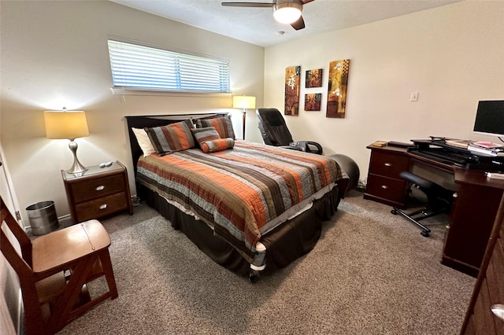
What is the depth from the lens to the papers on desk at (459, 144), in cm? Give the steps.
Opposite edges: (445, 140), (470, 143)
Actual span parallel to the image plane ≈ 26.4 cm
Apparent span = √((470 - 445)² + (143 - 140)²) = 25 px
Focal length ≈ 220 px
Depth = focal length · actual span / apparent span = 220 · 26.4 / 25 = 232.3 cm
